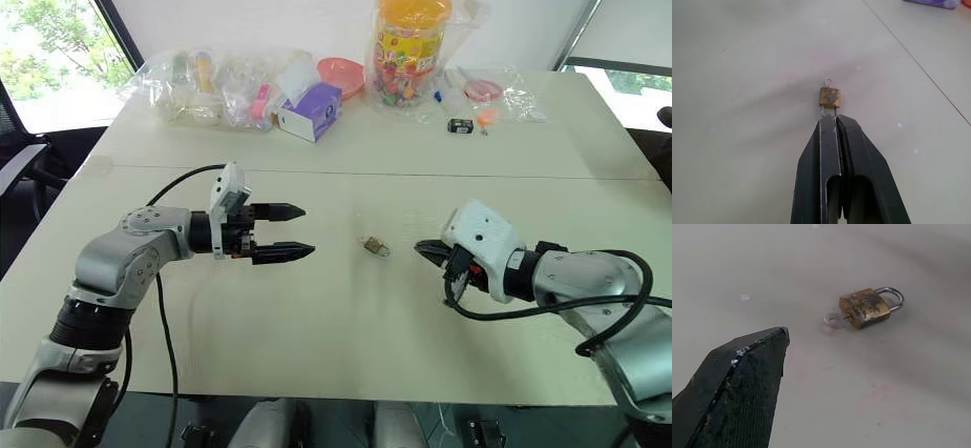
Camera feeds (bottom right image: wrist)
Q: How far back from the lens is the surface at <792, 286> (m)? Roughly is fine. Just the number.
A: 0.23
Q: So is the table at pixel <960, 396> further from the camera than 0.4 meters, would you say?
A: No.
Q: What's the z-distance of the surface at <873, 402> from the camera (m)? Roughly is fine. Just the number.
A: 0.19
Q: distance camera the surface at <922, 224>
(in m) Roughly is fine. Just the number.
A: 0.29
Q: please estimate depth for the surface at <868, 305>
(in m) Roughly is fine. Just the number.
A: 0.22
Q: How far is the surface at <881, 303> from me, looking through this camera (m)? Roughly is fine. Just the number.
A: 0.22
Q: I'd like the distance from the camera to the surface at <925, 373>. (in m) Roughly is fine. Just the number.
A: 0.20
